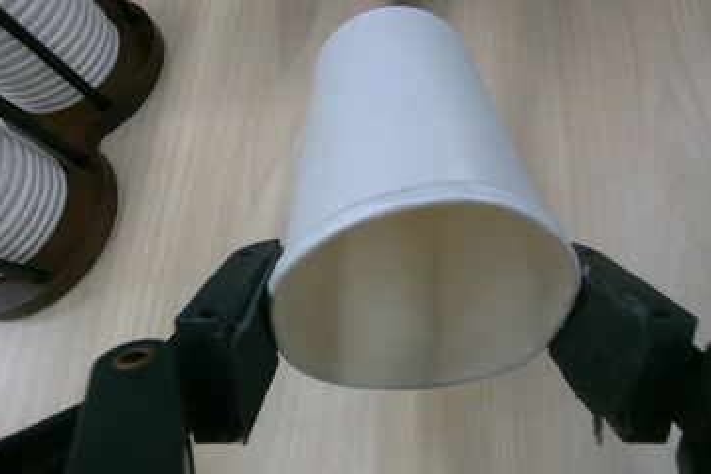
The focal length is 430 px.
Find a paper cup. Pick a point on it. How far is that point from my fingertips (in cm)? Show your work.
Where the fingertips would meet: pixel (413, 265), depth ≈ 11.4 cm
Paper cup: pixel (425, 281), depth ≈ 7.5 cm
Ahead = object depth − fingertip depth = 7.5 − 11.4 = -3.9 cm
Right of the fingertips ≈ -0.1 cm
Down from the fingertips ≈ 0.0 cm
Total distance = √(ahead² + right² + down²) = √((-3.9)² + (-0.1)² + 0.0²) = 3.9 cm
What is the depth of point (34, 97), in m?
0.232
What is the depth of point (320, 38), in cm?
24.4
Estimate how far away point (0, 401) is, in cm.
20.0
